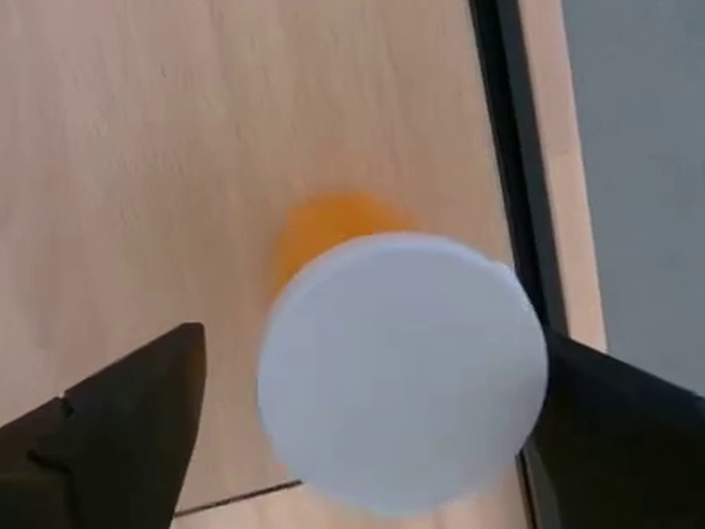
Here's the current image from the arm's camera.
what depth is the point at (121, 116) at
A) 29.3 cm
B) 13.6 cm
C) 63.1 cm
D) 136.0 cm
B
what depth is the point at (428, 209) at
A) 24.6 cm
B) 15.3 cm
B
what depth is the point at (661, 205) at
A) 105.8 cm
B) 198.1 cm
A
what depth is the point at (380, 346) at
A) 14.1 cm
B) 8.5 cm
B
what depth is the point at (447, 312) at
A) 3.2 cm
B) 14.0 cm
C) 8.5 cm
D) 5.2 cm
C
